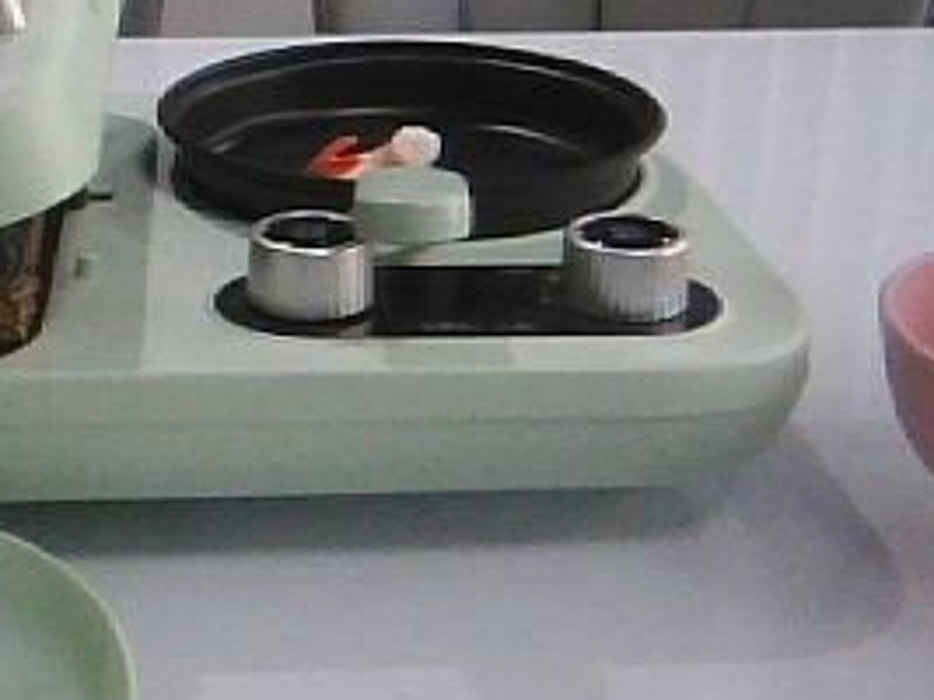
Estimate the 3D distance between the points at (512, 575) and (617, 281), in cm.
8.1
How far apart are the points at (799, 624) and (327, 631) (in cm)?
11.8
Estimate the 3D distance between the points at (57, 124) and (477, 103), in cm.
25.9
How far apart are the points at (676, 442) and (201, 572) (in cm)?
12.8
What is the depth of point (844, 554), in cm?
46.1
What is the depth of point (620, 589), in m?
0.445
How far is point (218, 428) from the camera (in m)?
0.428
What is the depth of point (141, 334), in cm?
44.9
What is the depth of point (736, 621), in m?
0.432
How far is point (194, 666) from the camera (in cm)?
41.6
